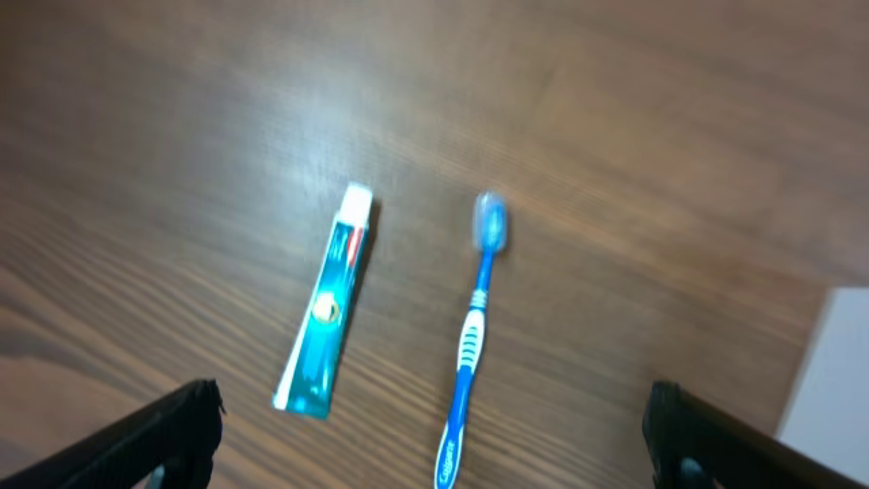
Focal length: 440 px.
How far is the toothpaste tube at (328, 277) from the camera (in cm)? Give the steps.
Physical span ≈ 14.3 cm
Opposite edges: (299, 413), (348, 186)
Apparent span = √((348 − 299)² + (413 − 186)²) = 232 px
Distance from the camera = focal length × physical span / apparent span = 440 × 14.3 / 232 = 27.1 cm
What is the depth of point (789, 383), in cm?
27.1
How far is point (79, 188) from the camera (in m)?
0.29
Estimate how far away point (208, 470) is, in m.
0.09
